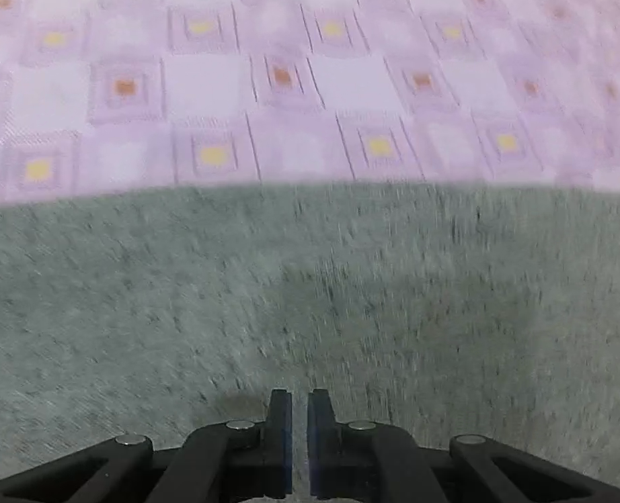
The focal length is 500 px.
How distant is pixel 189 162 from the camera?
0.650ft

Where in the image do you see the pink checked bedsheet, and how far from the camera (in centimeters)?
(292, 47), 23.6 centimeters

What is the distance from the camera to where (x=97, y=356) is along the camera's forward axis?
163mm

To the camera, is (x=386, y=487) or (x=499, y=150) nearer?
(x=386, y=487)

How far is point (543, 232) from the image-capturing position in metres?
0.225

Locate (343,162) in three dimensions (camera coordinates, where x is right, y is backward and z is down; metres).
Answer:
(0.014, -0.213, -0.038)

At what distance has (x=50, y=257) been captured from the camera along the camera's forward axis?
170mm

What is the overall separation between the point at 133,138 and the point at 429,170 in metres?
0.128

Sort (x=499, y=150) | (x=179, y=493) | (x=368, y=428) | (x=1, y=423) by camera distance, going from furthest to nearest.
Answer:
(x=499, y=150) → (x=1, y=423) → (x=368, y=428) → (x=179, y=493)

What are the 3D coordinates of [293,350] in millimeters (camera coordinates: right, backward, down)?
(-6, -178, 35)

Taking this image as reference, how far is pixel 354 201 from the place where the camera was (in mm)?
205

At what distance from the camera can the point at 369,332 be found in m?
0.186

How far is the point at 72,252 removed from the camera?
0.565 ft

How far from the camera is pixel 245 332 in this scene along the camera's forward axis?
0.177m

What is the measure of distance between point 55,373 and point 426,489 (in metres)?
0.135

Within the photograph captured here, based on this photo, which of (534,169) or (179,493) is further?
(534,169)

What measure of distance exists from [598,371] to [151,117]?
22.8 cm

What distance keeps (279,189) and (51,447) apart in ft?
0.421
